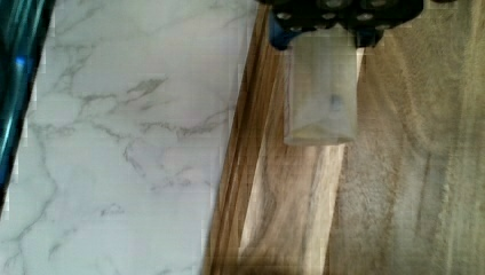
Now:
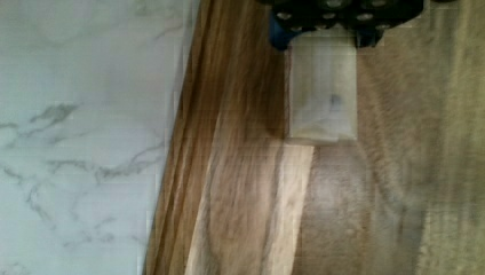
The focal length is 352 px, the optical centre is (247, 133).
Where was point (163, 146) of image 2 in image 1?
[228, 110]
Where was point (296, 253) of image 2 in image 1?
[338, 190]
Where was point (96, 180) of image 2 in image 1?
[177, 137]
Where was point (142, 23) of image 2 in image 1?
[212, 15]
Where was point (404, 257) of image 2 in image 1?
[430, 193]
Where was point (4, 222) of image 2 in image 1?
[105, 171]
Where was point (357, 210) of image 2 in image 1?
[389, 155]
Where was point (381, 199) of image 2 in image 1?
[409, 146]
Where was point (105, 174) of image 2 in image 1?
[184, 133]
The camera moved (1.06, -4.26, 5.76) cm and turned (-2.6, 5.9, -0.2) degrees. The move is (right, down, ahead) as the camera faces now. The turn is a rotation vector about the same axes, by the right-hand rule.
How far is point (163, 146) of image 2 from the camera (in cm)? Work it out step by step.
Match in image 1: (228, 110)
Lens distortion: small
With the camera's turn undone = (228, 110) rotated by (2.6, -5.9, 0.2) degrees = (191, 93)
Shift in y = 93 - 146 = -53 px
Pixels from centre = 93 - 133 = -40 px
Depth = (focal length * move down - pixels from centre * move ahead) / shift = (352 * (-4.26) - (-40) * 5.76) / (-53) = (-1499.52 - (-230.4)) / (-53) = -1269.12 / (-53) = 23.9 cm
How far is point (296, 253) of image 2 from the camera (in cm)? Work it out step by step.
Match in image 1: (338, 190)
Lens distortion: small
With the camera's turn undone = (338, 190) rotated by (2.6, -5.9, 0.2) degrees = (300, 173)
Shift in y = 173 - 253 = -80 px
Pixels from centre = 173 - 133 = 40 px
Depth = (focal length * move down - pixels from centre * move ahead) / shift = (352 * (-4.26) - 40 * 5.76) / (-80) = (-1499.52 - 230.4) / (-80) = -1729.92 / (-80) = 21.6 cm
